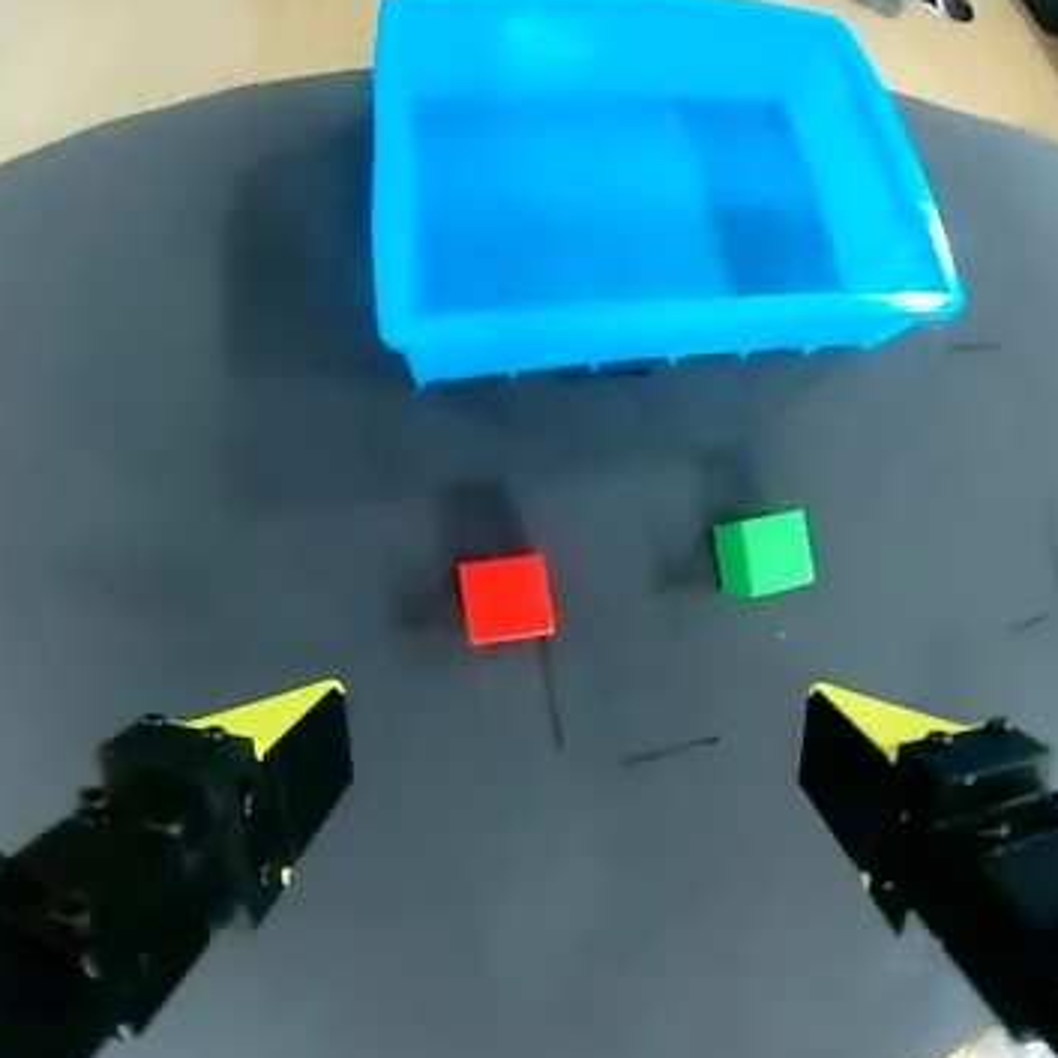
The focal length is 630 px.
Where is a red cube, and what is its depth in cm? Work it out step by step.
Pixel: (508, 600)
Endpoints: (501, 555), (512, 641)
Apparent span = √((512 − 501)² + (641 − 555)²) = 87 px
Physical span ≈ 3.1 cm
Depth = focal length × physical span ÷ apparent span = 630 × 3.1 ÷ 87 = 22.4 cm
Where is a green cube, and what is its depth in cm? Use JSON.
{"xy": [762, 549], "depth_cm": 23.2}
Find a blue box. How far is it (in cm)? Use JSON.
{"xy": [636, 175], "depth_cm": 27.8}
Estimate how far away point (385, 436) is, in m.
0.246
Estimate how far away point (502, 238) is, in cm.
26.3
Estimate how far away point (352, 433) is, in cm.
24.4
